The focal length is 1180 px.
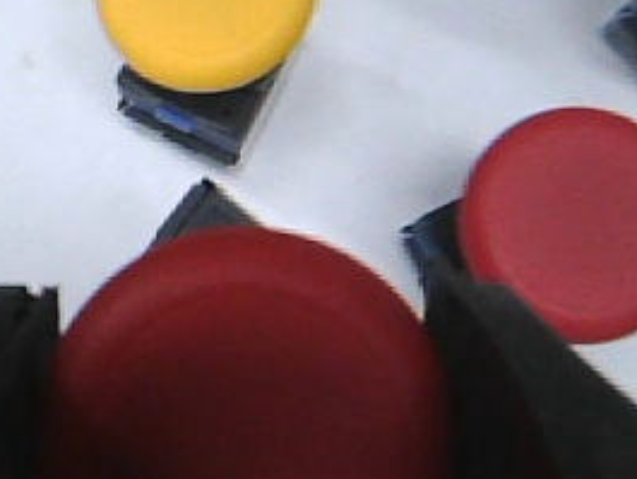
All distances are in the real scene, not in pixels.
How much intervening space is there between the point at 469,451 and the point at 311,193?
157 millimetres

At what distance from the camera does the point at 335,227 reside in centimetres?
26.8

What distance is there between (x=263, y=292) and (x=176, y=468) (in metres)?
0.018

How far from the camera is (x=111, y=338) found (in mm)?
111

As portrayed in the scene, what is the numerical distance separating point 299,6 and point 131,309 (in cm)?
9.6

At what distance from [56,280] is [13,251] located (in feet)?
0.039

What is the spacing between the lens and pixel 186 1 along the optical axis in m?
0.193

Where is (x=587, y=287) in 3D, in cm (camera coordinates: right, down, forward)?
(4.3, 0.7, 19.3)

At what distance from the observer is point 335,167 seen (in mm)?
269

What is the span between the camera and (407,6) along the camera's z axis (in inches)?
10.78

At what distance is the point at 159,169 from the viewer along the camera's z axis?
26.7 cm

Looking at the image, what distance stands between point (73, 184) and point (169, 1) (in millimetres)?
83

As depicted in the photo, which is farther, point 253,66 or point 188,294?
point 253,66

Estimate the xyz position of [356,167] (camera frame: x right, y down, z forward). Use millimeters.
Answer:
(9, -16, 269)

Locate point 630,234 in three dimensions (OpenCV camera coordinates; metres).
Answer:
(0.050, -0.001, 0.194)

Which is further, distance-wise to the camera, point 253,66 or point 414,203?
point 414,203

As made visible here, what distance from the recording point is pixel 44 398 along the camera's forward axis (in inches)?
4.53

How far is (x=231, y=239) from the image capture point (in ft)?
0.377

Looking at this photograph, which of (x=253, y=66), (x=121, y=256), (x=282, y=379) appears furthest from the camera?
(x=121, y=256)

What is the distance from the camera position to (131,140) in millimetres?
268

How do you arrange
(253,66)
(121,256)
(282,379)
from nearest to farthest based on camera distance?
(282,379) < (253,66) < (121,256)

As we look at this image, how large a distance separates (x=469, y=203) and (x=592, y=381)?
9.6 cm
